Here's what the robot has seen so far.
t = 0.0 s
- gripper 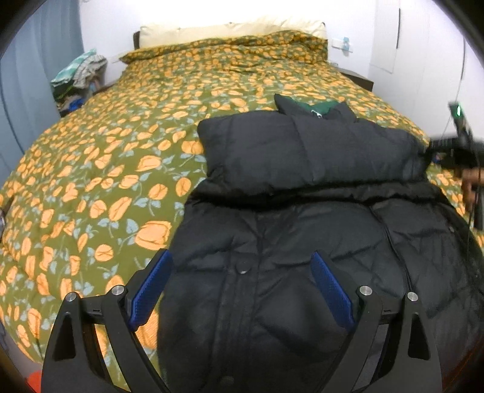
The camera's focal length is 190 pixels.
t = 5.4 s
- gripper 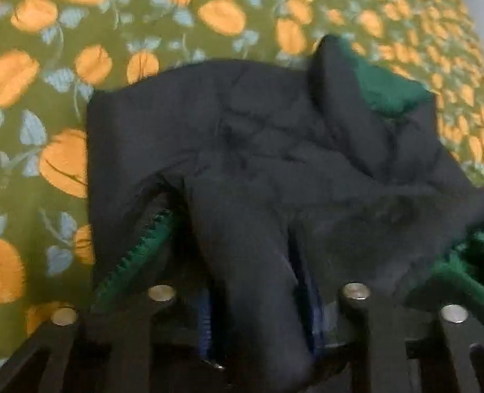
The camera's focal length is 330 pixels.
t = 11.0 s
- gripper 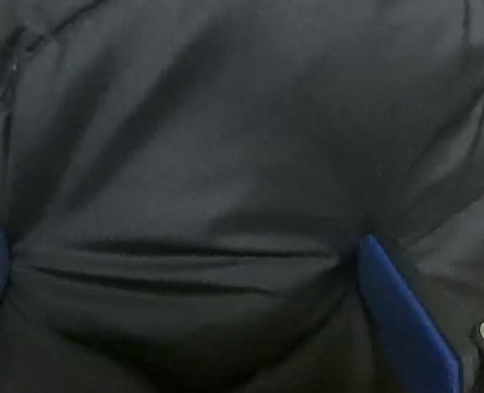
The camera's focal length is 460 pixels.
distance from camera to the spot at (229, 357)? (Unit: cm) It's about 9.8 centimetres away.
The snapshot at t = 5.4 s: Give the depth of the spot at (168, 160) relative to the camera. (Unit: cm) Approximately 20.3 centimetres.
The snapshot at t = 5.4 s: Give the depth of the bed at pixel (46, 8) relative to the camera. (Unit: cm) Its depth is about 18.9 centimetres.
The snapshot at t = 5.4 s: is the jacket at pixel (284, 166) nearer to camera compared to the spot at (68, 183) No.
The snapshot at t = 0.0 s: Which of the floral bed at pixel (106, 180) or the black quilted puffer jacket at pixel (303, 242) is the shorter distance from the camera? The black quilted puffer jacket is nearer the lens.
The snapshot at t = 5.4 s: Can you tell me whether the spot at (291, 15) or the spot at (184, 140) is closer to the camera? That would be the spot at (184, 140).
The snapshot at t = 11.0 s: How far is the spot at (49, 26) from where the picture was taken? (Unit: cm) Roughly 8.7 centimetres.
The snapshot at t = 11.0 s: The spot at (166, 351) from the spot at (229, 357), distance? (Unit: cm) Around 1.4 centimetres, point to point.
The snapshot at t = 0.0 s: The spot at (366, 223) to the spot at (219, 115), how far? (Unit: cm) About 37.7 centimetres apart.
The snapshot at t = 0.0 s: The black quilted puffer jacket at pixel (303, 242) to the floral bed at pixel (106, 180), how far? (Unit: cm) Best guess: 32.5 centimetres.
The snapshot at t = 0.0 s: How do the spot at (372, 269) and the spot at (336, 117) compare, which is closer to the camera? The spot at (372, 269) is the nearer one.
